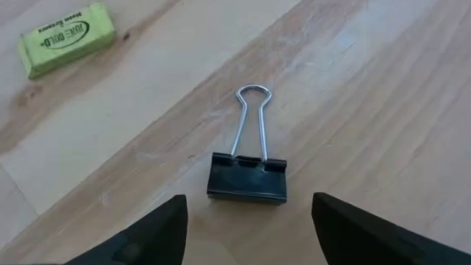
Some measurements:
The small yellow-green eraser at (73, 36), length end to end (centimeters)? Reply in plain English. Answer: About 4.5 centimetres.
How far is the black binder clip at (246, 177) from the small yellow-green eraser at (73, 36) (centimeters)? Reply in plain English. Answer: approx 10.2 centimetres
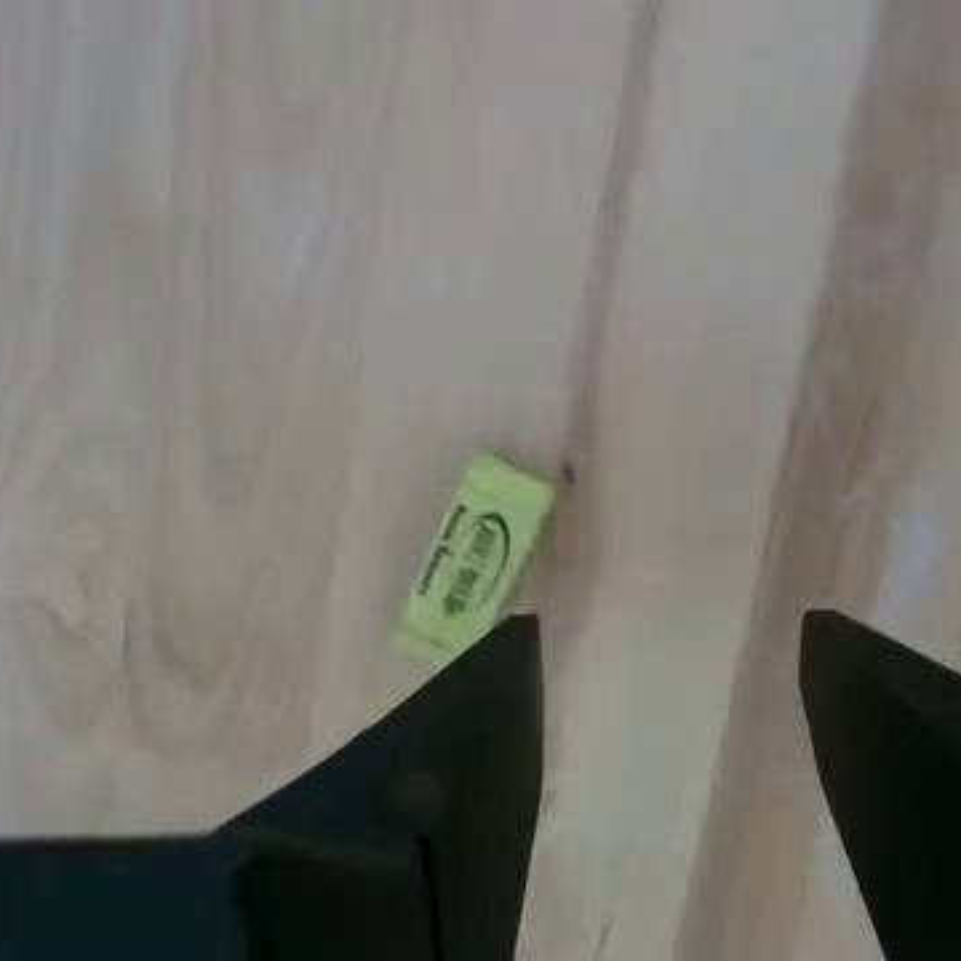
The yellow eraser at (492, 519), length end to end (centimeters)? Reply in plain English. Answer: About 4.5 centimetres.
